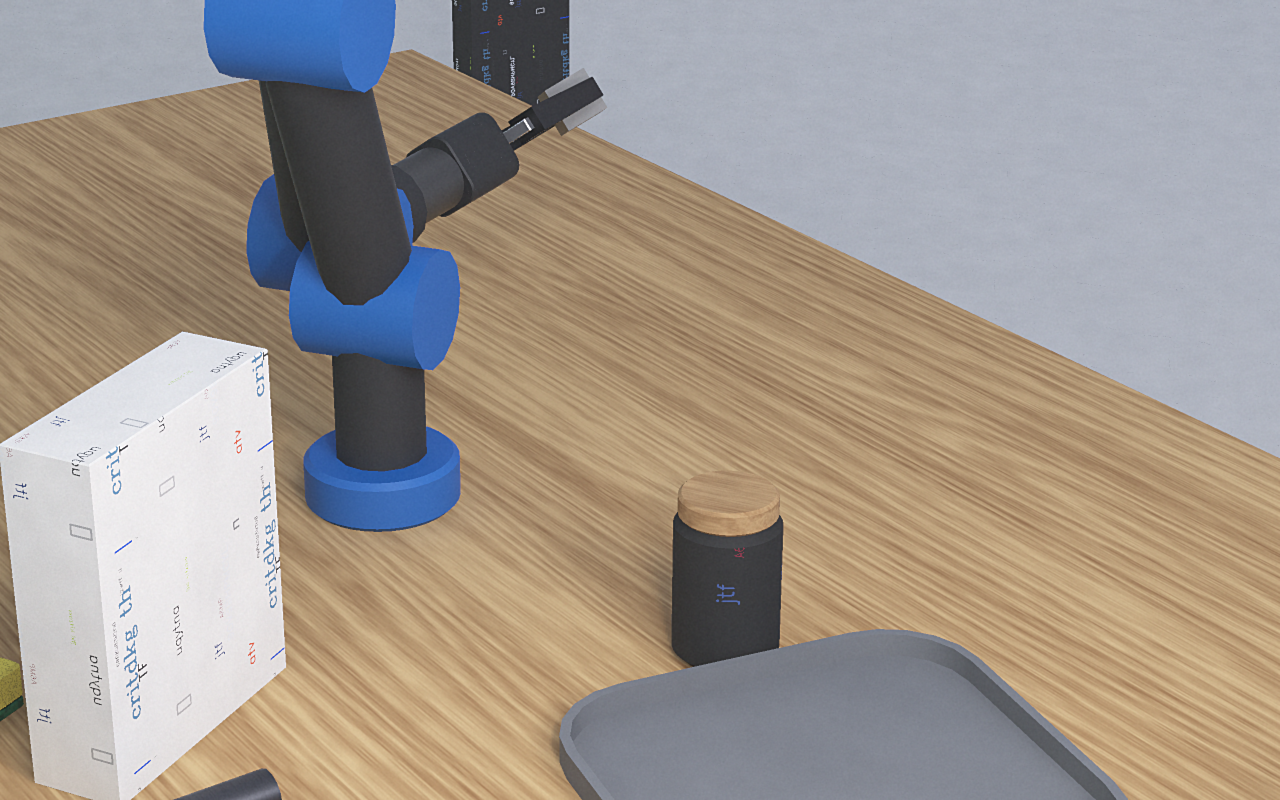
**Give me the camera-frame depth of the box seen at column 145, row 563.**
Depth: 1.35 m.

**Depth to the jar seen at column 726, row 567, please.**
1.46 m.

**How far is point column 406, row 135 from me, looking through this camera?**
Maybe 2.38 m.

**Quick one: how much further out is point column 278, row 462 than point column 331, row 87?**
Close to 0.28 m.

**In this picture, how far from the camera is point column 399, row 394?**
1.64 m.

